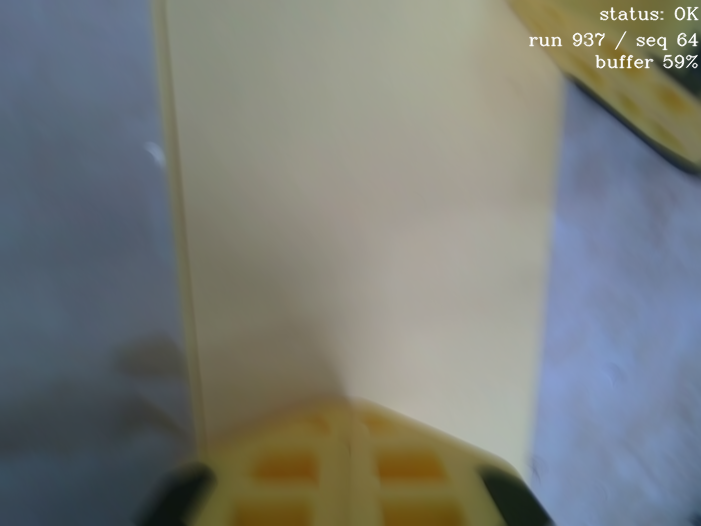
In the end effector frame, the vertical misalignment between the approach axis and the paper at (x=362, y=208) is 4.6 cm up.
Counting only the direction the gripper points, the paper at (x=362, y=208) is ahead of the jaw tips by 1.0 cm.
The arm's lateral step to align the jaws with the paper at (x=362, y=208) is 0.3 cm right.
